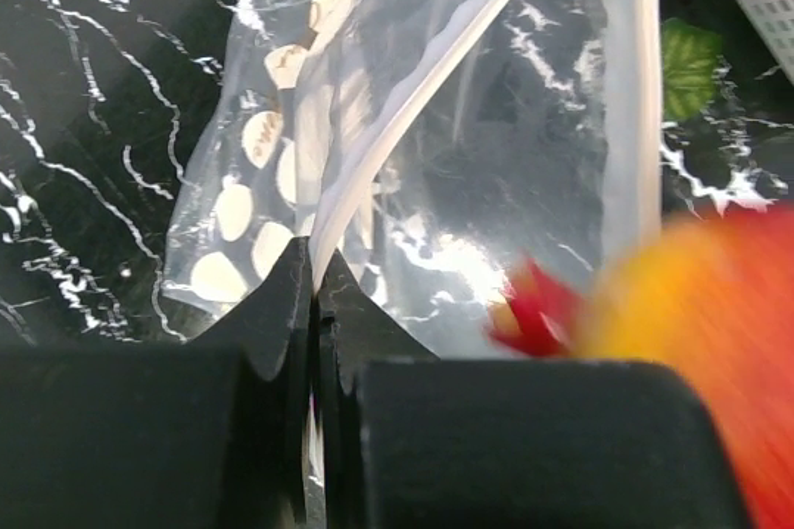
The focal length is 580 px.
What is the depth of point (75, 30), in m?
0.335
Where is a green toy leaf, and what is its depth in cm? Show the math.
Pixel: (691, 49)
Opposite edges: (691, 25), (691, 117)
Size in pixels = 117 − 25 = 92 px
Physical size ≈ 4.9 cm
Depth = focal length × physical size ÷ size in pixels = 580 × 4.9 ÷ 92 = 30.9 cm
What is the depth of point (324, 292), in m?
0.106
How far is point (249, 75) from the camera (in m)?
0.331
